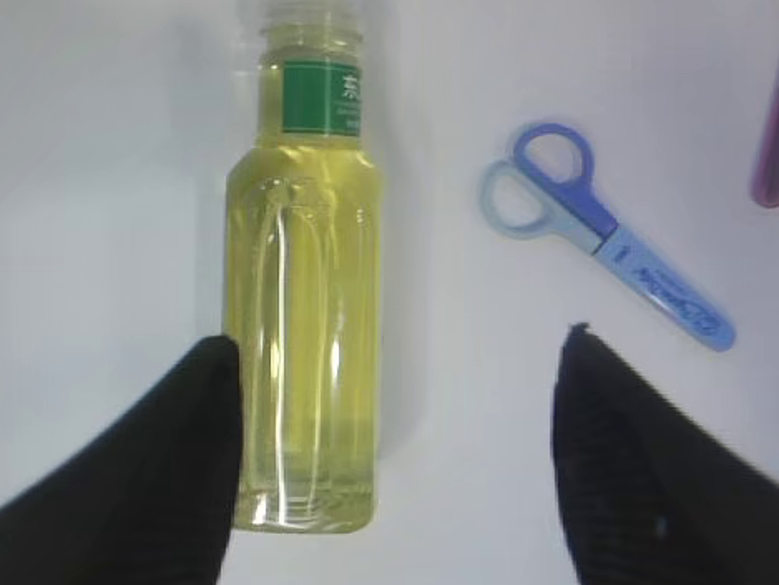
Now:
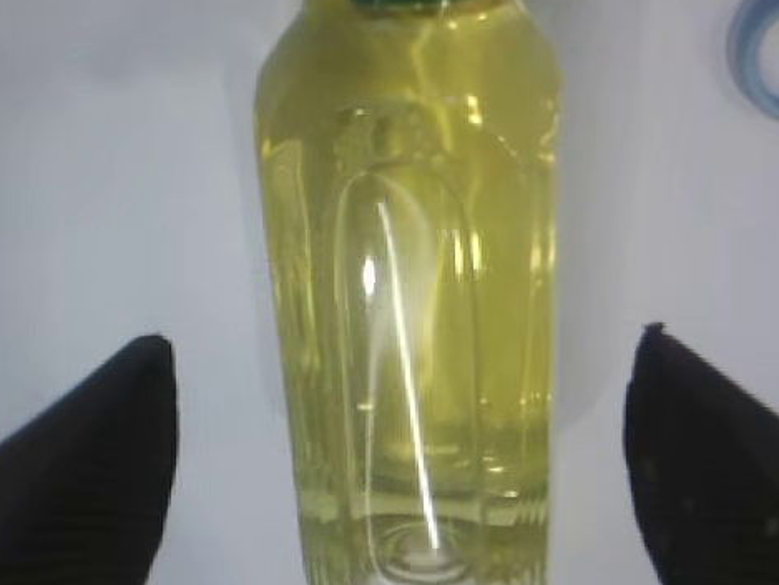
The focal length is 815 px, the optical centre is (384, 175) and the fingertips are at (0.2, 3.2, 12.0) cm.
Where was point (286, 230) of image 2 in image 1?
[238, 241]
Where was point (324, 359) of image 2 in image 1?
[253, 302]
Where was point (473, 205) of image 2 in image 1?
[339, 235]
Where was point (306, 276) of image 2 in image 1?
[247, 261]
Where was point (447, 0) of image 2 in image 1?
[328, 134]
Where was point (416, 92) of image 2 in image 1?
[312, 174]
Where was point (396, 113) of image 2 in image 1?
[301, 181]
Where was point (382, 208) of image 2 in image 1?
[291, 224]
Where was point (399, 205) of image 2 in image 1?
[301, 224]
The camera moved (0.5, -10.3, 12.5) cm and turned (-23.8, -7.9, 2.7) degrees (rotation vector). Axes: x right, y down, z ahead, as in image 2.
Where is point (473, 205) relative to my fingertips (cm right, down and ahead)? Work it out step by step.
Match in image 1: (339, 235)
Lens distortion: small
Corrected for the turn = (339, 235) rotated by (23.8, 7.9, -2.7) degrees = (449, -116)
Parallax in y = -116 - 205 = -321 px
Pixels from centre = -116 - 175 = -291 px
Depth = (focal length × move down - pixels from centre × move ahead) / parallax = (815 × (-10.3) - (-291) × 12.5) / (-321) = (-8394.5 - (-3637.5)) / (-321) = -4757 / (-321) = 14.8 cm
Right of the camera = (x - centre x) × depth / focal length = (473 - 384) × 14.8 / 815 = 1.6 cm
Down from the camera = (y - centre y) × depth / focal length = (205 - 175) × 14.8 / 815 = 0.5 cm
Offset = (right, down, depth) - fingertips = (1.6, 0.5, 14.8) - (0.2, 3.2, 12.0) = (1.4, -2.7, 2.8) cm
Between the fingers? no
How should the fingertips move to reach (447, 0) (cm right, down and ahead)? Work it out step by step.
Match in image 1: (328, 134)
Lens distortion: small
Corrected for the turn = (328, 134) rotated by (23.8, 7.9, -2.7) degrees = (431, -235)
Parallax in y = -235 - 0 = -235 px
Pixels from centre = -235 - 175 = -410 px
Depth = (focal length × move down - pixels from centre × move ahead) / parallax = (815 × (-10.3) - (-410) × 12.5) / (-235) = (-8394.5 - (-5125)) / (-235) = -3269.5 / (-235) = 13.9 cm
Right of the camera = (x - centre x) × depth / focal length = (447 - 384) × 13.9 / 815 = 1.1 cm
Down from the camera = (y - centre y) × depth / focal length = (0 - 175) × 13.9 / 815 = -3.0 cm
Offset = (right, down, depth) - fingertips = (1.1, -3.0, 13.9) - (0.2, 3.2, 12.0) = (0.9, -6.2, 1.9) cm
Between the fingers? no
